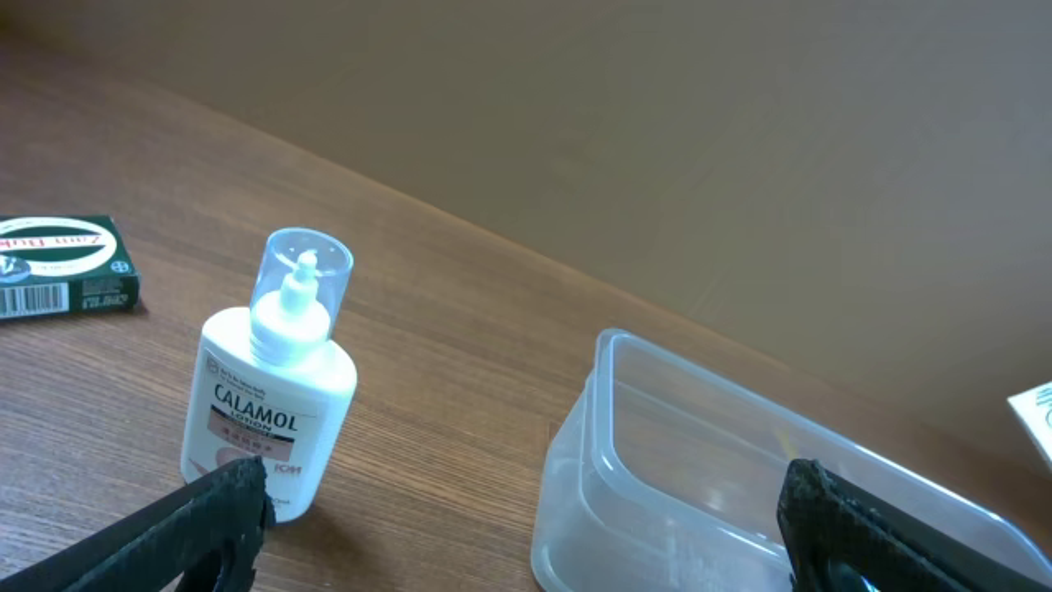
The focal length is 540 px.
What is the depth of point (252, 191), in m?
0.47
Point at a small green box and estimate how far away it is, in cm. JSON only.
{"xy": [68, 270], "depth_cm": 27.6}
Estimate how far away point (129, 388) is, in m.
0.27
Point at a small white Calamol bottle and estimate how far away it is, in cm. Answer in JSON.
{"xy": [275, 377], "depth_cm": 19.4}
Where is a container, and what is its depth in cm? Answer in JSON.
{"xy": [674, 449], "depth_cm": 36.7}
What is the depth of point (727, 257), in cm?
62.7
